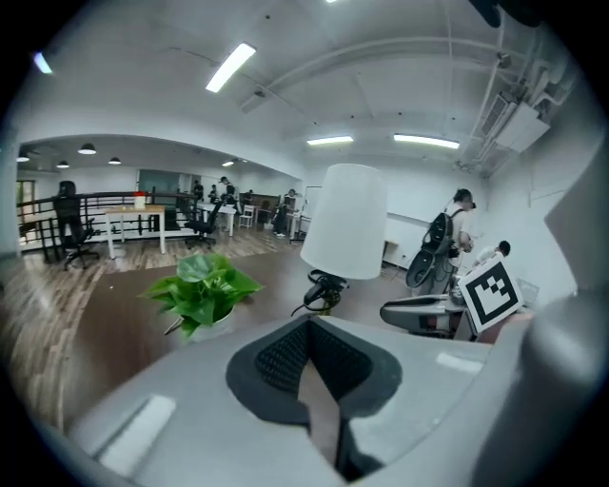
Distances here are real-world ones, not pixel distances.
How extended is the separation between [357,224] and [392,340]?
0.537 feet

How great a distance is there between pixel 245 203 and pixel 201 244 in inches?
96.62

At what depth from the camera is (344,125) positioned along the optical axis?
2.73 m

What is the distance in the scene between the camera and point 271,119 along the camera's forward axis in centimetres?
294.0

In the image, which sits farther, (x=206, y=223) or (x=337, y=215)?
(x=206, y=223)

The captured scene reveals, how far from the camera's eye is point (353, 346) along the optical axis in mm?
63

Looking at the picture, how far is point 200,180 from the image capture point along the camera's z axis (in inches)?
130.90

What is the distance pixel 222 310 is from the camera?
21.4cm

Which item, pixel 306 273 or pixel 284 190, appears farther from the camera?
pixel 284 190

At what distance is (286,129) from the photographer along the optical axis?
337.5 cm

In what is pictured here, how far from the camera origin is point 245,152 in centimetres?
315.9

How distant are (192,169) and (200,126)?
1311 millimetres

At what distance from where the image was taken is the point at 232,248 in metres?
2.75

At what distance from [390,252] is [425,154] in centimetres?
260.8

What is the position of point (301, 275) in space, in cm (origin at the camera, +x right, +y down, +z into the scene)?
(-2.1, 14.0, 64.6)

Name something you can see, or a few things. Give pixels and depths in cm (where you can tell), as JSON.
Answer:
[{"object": "lamp", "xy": [344, 224], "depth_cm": 20.6}, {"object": "table", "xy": [105, 333]}]

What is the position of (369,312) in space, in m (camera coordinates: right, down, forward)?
(0.219, 0.233, 0.443)
